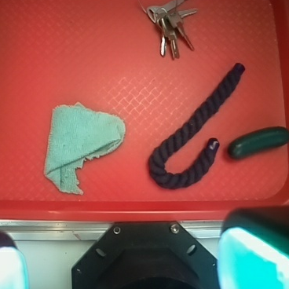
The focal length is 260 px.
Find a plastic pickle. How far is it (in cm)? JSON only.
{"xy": [260, 142], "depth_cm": 28.4}
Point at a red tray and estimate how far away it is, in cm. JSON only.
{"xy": [5, 45], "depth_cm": 30.7}
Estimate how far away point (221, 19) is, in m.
0.317
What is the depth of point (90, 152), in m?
0.287
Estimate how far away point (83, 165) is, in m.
0.292
